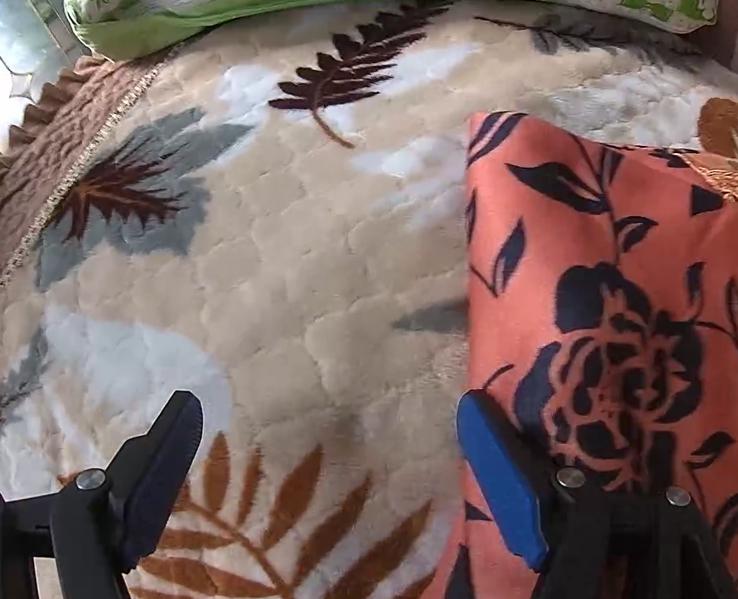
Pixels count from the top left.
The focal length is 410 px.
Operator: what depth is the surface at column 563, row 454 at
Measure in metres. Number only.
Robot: 0.084
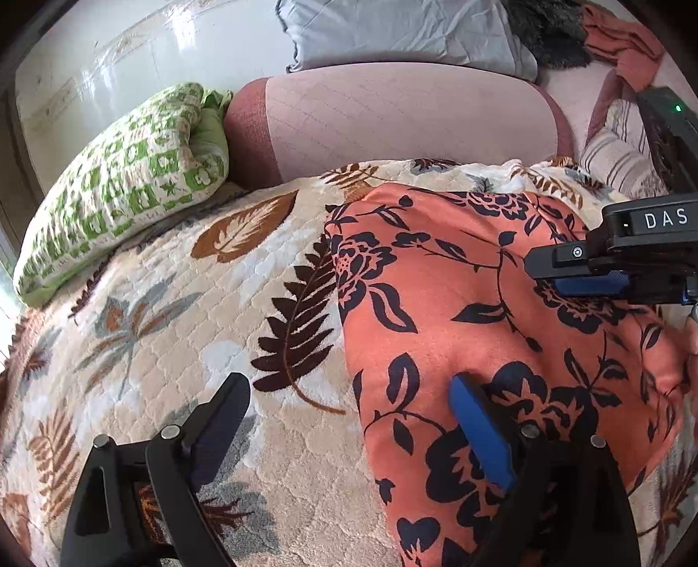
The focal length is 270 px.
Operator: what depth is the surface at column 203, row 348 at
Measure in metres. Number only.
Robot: 0.190
